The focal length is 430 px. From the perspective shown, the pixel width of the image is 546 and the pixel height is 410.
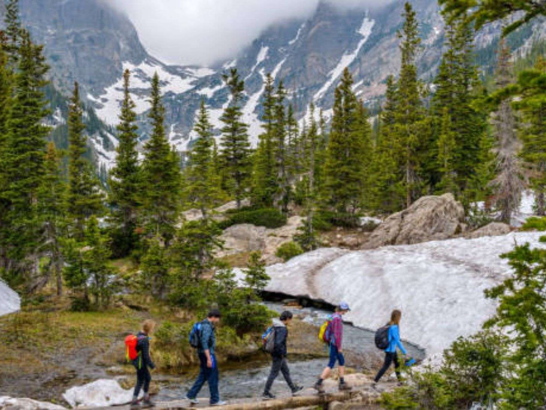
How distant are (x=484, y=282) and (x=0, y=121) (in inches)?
1242

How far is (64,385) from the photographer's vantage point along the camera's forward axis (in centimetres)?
1305

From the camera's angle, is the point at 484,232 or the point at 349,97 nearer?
the point at 484,232

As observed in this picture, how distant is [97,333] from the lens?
1837 centimetres

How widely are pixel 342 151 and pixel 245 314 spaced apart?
30839 millimetres

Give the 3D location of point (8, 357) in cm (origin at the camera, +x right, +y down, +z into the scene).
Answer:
(-941, 544, 1463)

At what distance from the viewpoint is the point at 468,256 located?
23.3 m

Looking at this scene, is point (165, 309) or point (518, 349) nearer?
point (518, 349)

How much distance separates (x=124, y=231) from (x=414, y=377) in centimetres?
3393

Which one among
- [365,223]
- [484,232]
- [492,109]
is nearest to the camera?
[492,109]

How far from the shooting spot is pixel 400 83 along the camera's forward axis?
4258 cm

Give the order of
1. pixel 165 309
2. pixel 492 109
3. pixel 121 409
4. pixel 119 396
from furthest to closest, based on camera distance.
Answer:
1. pixel 165 309
2. pixel 119 396
3. pixel 121 409
4. pixel 492 109

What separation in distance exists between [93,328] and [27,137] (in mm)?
14295

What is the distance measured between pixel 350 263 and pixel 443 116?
63.4ft

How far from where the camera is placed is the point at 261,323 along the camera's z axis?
1944 centimetres

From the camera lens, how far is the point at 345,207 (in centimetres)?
4717

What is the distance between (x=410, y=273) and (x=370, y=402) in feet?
44.8

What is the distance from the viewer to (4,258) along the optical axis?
89.8ft

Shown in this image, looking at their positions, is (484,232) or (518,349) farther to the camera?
(484,232)

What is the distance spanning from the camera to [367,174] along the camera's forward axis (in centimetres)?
5275

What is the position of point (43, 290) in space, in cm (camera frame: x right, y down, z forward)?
(-1482, 551, 2675)

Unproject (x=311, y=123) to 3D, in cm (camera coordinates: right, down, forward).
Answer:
(636, -1376, 7317)

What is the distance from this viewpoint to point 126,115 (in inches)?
1567
